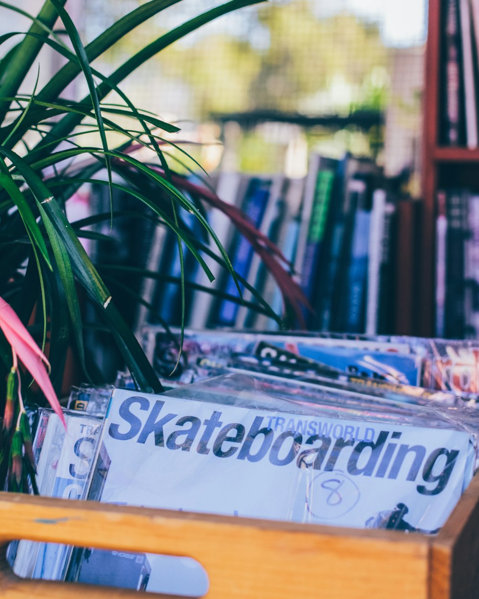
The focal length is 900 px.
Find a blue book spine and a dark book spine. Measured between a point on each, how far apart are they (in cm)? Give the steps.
Blue book spine: pixel (357, 273), depth ≈ 97.6 cm
Dark book spine: pixel (316, 233), depth ≈ 99.2 cm
Gap in the image plane ≈ 6.2 cm
Depth gap = 99.2 − 97.6 = 1.6 cm
Distance = √(gap in the image plane² + depth gap²) = √(6.2² + 1.6²) = 6.4 cm
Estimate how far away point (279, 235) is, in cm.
100.4
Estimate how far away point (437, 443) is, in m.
0.606
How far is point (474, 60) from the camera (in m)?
1.008
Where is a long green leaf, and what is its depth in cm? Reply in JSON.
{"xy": [151, 177], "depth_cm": 64.3}
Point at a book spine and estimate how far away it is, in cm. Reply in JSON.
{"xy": [223, 235], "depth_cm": 99.6}
